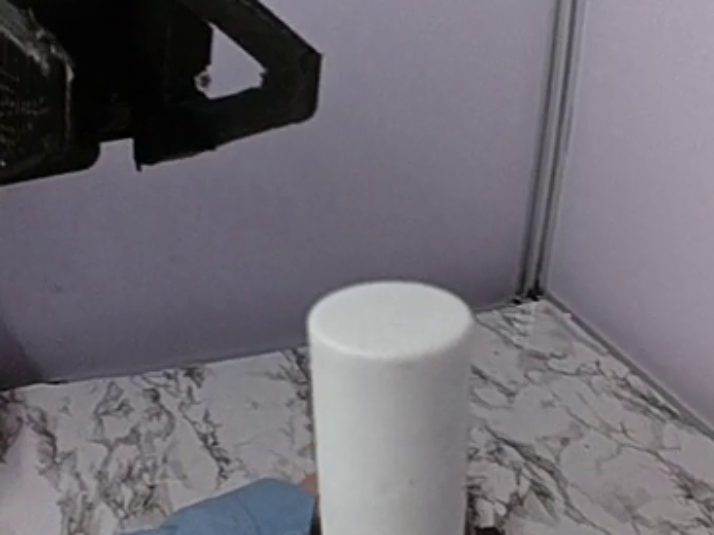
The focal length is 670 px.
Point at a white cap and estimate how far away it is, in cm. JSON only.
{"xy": [388, 341], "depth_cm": 6.0}
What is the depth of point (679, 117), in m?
0.682
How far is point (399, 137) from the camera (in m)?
0.793
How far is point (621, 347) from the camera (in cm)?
80.3
